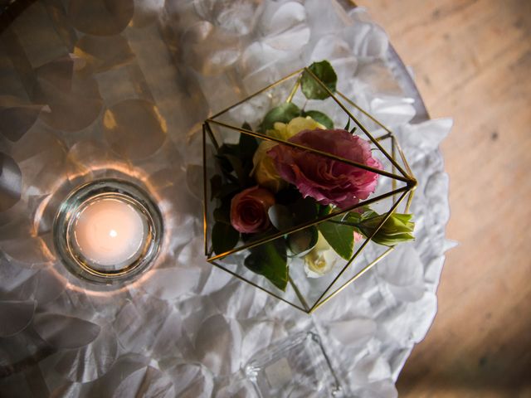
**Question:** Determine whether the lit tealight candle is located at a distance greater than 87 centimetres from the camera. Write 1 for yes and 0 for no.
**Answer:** 0

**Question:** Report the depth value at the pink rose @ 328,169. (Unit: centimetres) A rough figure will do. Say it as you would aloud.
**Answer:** Thirty-two centimetres.

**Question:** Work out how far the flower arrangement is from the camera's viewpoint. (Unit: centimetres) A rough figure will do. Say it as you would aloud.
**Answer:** Thirty-six centimetres.

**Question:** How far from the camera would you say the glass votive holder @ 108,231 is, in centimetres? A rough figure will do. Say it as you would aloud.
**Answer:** Thirty-nine centimetres.

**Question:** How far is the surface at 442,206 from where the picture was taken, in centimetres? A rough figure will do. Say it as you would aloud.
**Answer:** Forty-six centimetres.

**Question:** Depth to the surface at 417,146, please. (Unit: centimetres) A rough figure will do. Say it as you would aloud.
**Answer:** Forty-five centimetres.

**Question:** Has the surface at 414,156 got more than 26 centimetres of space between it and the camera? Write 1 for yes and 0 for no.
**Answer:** 1

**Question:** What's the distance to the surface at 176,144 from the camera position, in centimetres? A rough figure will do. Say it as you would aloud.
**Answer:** Forty-one centimetres.

